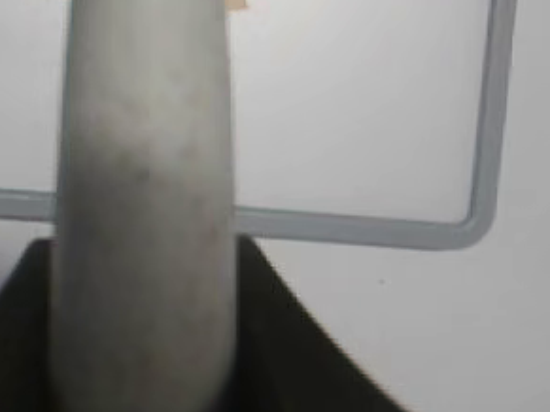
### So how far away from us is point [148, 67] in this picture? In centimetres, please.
8.2 centimetres

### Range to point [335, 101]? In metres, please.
0.269 metres

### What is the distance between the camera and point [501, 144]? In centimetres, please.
28.3 centimetres

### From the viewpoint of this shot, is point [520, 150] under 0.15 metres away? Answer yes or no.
no

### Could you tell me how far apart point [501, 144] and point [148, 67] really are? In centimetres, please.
21.6 centimetres

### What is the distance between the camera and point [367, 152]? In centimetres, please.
27.4 centimetres

